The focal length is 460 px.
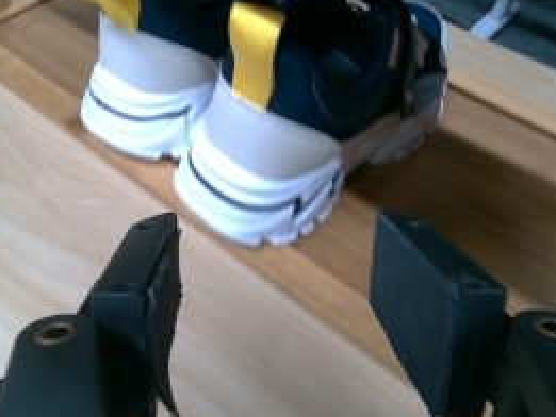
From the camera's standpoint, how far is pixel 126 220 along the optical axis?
0.258 metres

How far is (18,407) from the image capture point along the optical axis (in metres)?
0.050

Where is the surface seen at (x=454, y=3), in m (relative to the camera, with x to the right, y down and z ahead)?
(0.643, -0.755, 1.763)

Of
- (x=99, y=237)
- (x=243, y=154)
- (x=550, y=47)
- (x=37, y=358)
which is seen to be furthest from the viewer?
(x=550, y=47)

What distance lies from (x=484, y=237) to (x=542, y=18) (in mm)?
1803

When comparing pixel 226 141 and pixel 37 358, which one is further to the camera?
pixel 226 141

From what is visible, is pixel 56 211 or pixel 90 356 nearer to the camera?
pixel 90 356

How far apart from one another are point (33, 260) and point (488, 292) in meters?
0.231

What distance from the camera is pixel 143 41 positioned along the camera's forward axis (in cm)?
23.2

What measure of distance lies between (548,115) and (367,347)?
22.6 centimetres

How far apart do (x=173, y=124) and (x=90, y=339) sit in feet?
0.696

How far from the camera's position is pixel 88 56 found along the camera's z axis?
330 mm

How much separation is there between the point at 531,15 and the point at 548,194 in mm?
1739

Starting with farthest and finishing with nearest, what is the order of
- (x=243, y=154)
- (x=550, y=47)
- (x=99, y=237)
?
(x=550, y=47), (x=99, y=237), (x=243, y=154)

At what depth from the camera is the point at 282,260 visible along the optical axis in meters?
0.247

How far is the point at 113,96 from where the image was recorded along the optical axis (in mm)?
249

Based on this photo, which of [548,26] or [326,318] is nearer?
[326,318]

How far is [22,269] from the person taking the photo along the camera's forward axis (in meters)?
0.232

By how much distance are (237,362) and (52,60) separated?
254 mm

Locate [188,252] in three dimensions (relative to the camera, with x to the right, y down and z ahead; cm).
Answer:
(-4.9, 2.4, 25.0)

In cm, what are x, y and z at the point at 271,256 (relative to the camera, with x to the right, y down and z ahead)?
(-0.4, 2.6, 24.9)

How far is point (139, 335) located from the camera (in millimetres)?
69

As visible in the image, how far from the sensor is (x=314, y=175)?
234 millimetres
